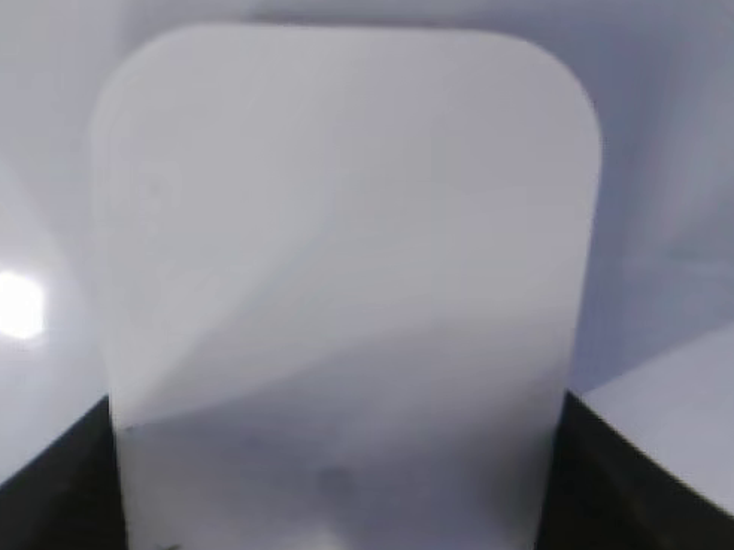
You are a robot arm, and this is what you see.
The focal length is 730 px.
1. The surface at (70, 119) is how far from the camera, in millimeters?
Approximately 121 millimeters.
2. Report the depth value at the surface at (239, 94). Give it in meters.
About 0.089 meters from the camera.
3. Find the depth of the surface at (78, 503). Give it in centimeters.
It's roughly 8.6 centimeters from the lens.
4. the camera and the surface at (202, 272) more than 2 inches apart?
Yes.
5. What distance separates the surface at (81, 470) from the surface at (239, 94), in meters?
Close to 0.050 meters.
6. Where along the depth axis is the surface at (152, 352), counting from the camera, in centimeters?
9.9 centimeters.
